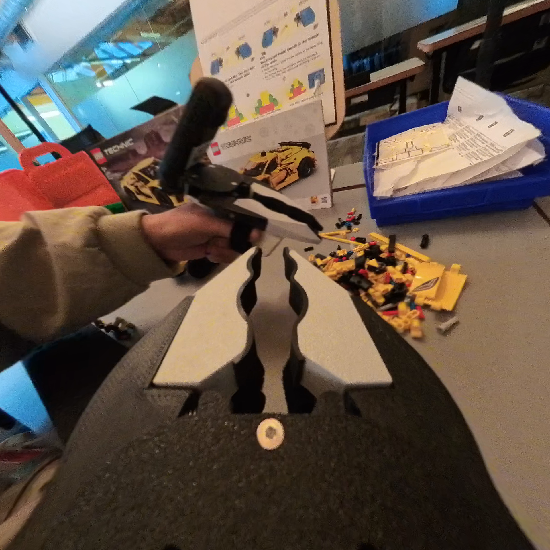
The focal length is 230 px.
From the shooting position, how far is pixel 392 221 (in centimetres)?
36.9

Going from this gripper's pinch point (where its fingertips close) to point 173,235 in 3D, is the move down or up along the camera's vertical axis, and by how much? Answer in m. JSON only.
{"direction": "up", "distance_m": 0.029}

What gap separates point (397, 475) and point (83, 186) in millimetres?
1166

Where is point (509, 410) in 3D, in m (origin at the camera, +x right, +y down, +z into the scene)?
(0.168, 0.097, 0.166)

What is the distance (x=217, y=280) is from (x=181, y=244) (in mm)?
188

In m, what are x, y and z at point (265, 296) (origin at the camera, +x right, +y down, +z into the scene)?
(-0.014, 0.031, 0.343)

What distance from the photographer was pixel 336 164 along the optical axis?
2661 millimetres

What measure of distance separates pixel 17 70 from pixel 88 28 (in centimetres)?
208.6

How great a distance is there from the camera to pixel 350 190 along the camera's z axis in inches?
20.63

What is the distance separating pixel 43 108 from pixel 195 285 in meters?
7.203

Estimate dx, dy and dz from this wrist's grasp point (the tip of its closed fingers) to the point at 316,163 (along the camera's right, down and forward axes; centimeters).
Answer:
(8.6, -21.1, 31.7)

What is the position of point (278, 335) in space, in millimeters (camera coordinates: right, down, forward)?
(4, 73, 281)

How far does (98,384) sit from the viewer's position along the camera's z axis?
28.7 centimetres

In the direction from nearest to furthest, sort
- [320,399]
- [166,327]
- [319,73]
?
1. [320,399]
2. [166,327]
3. [319,73]

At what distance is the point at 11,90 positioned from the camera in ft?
14.770

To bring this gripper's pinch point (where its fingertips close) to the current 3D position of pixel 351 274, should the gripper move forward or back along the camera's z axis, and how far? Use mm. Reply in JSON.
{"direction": "forward", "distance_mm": 143}

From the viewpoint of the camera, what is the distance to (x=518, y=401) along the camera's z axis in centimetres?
16.8

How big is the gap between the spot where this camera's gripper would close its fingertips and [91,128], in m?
1.811

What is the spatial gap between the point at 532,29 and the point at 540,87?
72.6 cm

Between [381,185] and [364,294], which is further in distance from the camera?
[381,185]

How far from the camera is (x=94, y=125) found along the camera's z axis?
4714mm

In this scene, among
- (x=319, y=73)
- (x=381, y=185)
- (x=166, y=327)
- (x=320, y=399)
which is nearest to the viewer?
(x=320, y=399)

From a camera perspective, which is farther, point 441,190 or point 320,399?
point 441,190

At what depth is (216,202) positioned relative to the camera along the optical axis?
0.767 ft

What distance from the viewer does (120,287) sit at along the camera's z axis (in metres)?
0.272

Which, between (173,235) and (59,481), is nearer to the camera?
(59,481)

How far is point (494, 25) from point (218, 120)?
579 mm
